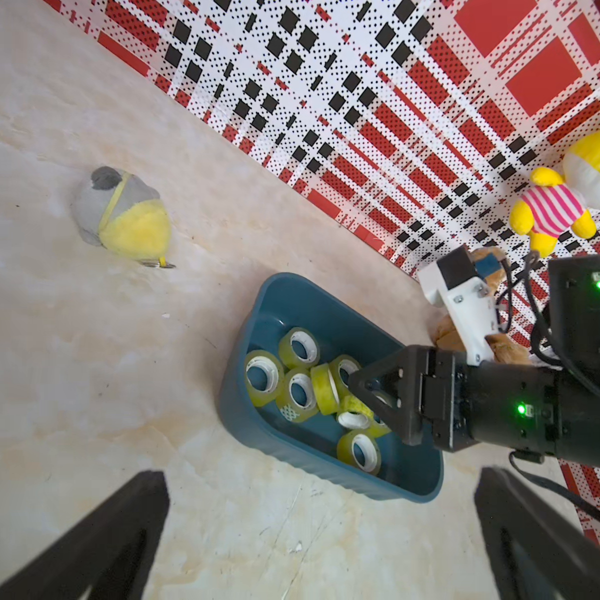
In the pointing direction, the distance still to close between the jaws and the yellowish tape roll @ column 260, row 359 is 0.212 m.
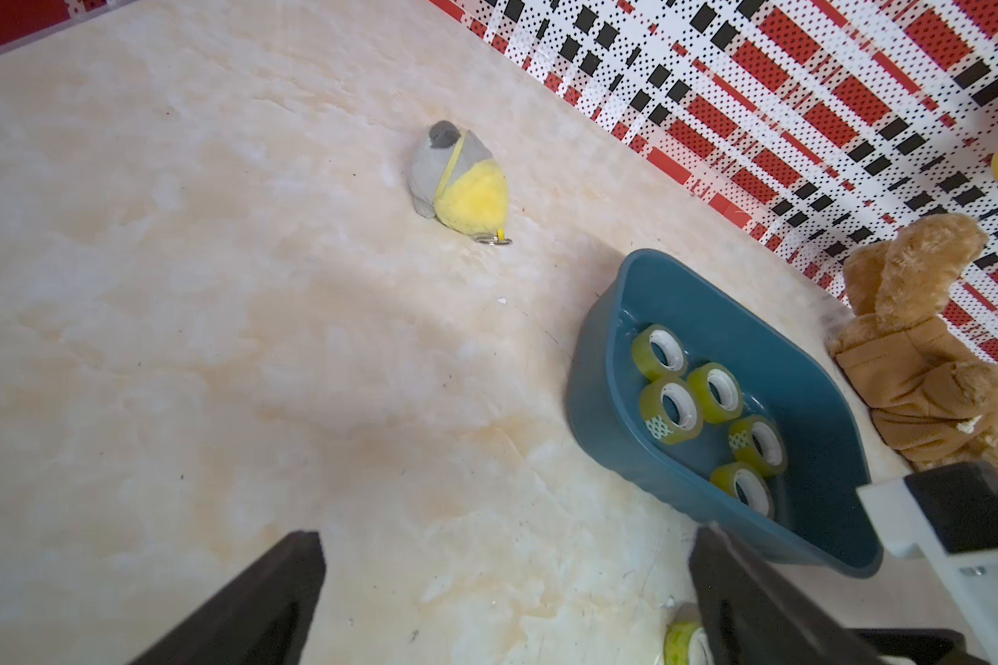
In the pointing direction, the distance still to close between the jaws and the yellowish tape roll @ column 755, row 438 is 0.219 m.
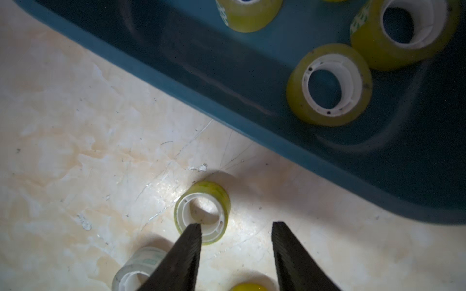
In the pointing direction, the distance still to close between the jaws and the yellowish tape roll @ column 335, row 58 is 0.054 m.
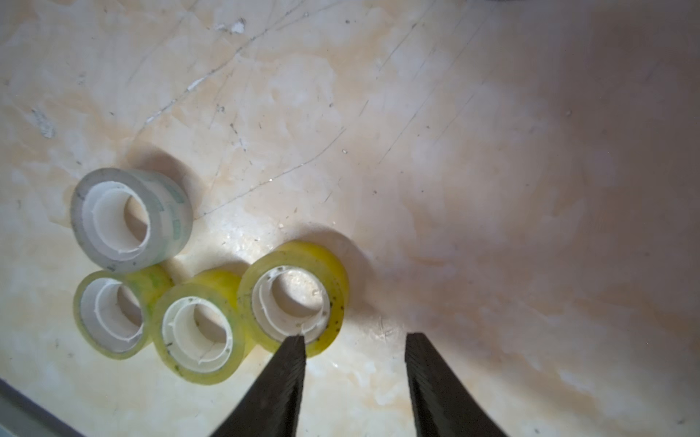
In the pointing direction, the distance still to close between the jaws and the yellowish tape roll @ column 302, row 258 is 0.025 m.
